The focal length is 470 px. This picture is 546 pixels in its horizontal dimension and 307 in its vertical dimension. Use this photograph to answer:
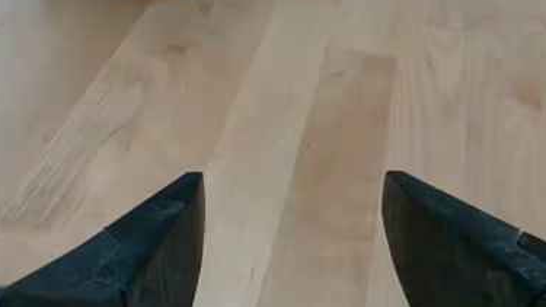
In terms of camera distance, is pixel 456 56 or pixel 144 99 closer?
pixel 144 99

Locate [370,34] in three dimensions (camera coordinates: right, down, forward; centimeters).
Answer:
(7.1, -8.7, 34.1)

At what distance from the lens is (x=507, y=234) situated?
7.5cm

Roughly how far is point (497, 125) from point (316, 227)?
13.5 cm

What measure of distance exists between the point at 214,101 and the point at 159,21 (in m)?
0.09

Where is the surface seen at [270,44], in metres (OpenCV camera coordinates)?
(-0.002, -0.077, 0.329)

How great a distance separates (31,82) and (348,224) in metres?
0.22

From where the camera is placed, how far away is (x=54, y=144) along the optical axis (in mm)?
267

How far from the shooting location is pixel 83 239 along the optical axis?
0.764 ft

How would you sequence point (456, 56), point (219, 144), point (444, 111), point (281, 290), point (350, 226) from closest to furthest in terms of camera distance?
point (281, 290)
point (350, 226)
point (219, 144)
point (444, 111)
point (456, 56)

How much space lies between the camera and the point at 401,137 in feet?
0.93

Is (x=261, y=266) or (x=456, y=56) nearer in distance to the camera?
(x=261, y=266)

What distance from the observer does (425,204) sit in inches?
3.44

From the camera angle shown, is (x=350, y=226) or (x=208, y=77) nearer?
(x=350, y=226)

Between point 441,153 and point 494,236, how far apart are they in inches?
8.30

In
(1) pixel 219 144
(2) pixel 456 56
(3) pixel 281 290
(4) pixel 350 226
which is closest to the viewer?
(3) pixel 281 290

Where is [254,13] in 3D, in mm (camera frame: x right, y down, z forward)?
(-15, -106, 350)

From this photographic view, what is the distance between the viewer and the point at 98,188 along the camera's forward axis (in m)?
0.25

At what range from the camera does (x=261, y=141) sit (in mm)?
275

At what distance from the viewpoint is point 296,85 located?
30.5 cm

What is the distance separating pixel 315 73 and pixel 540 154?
0.14 meters

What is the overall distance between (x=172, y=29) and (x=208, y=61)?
0.147 ft

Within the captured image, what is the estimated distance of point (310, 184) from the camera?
25.9cm
